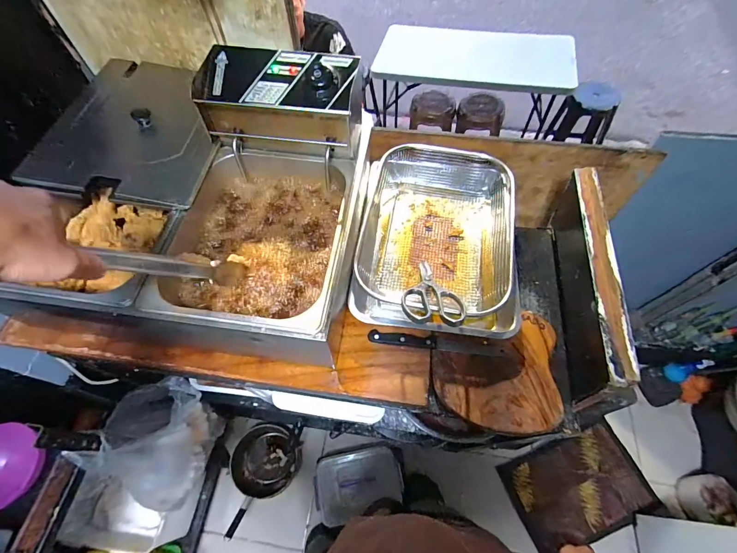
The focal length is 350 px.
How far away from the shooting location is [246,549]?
1.229 meters

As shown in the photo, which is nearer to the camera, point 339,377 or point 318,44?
point 339,377

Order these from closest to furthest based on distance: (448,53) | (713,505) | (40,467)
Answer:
(40,467), (713,505), (448,53)

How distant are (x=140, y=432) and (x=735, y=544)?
5.031 feet

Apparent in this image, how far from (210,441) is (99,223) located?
0.637 meters

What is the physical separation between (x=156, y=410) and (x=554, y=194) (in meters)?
1.077

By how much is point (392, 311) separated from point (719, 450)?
1467 millimetres

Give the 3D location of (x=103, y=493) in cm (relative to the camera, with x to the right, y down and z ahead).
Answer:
(-84.5, 69.2, 112.0)

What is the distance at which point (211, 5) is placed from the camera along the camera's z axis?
1.983 feet

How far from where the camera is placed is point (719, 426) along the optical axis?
4.066 feet

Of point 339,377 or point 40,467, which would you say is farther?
point 40,467

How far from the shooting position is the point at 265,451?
1.336 meters

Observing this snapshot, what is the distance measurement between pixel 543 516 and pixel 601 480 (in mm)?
264

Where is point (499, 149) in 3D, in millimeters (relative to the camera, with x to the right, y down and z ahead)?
(269, -261, 723)

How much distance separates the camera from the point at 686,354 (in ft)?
4.434

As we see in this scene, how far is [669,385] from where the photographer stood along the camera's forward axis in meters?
1.451

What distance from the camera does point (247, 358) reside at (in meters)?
0.602

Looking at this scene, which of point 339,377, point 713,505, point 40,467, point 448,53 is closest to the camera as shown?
point 339,377

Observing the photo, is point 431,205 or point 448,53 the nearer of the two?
point 431,205

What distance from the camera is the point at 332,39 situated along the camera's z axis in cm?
136.0

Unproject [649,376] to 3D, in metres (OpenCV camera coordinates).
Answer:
(1.179, 0.420, 1.473)

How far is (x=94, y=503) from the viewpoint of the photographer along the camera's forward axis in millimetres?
1111

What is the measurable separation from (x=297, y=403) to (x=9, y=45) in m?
0.867
